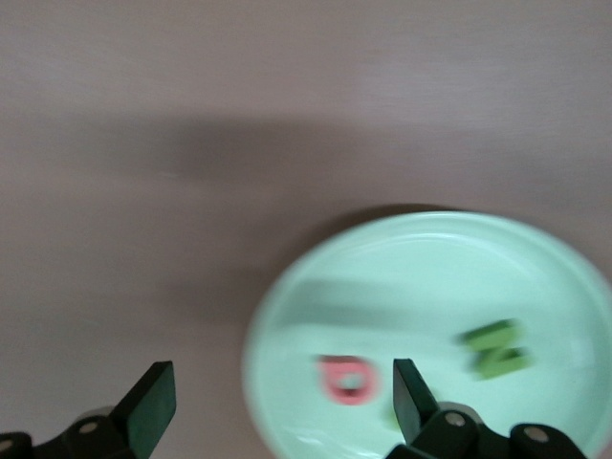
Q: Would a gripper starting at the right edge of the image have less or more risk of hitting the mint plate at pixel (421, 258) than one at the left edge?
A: more
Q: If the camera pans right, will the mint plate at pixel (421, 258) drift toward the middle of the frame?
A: yes
